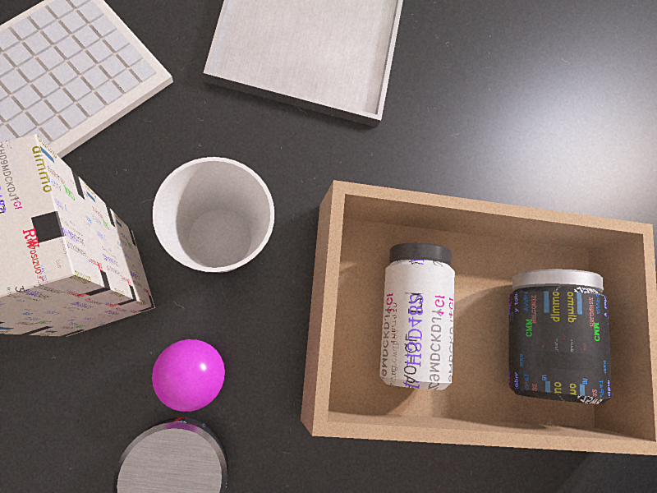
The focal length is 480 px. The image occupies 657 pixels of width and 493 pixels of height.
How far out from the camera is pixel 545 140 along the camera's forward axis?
0.527 meters

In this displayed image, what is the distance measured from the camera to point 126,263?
0.357 meters

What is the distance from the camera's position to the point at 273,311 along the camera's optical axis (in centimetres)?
43.9

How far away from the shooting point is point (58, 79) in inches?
16.97

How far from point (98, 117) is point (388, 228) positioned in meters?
0.289

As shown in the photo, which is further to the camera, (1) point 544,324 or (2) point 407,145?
(2) point 407,145

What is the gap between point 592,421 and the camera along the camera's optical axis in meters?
0.468

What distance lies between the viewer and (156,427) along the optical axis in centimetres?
37.4

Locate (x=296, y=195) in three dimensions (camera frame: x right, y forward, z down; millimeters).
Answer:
(-31, 465, -50)

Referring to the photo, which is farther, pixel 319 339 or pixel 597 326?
pixel 597 326

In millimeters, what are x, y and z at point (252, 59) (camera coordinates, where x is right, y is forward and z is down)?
(-77, 483, -189)

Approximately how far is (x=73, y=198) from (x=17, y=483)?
266mm

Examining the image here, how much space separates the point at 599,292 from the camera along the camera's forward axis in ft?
1.348

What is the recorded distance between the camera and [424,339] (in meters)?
0.392

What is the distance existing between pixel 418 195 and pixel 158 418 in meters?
0.291

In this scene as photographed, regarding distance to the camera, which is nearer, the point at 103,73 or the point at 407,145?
the point at 103,73

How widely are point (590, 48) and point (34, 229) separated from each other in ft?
1.988
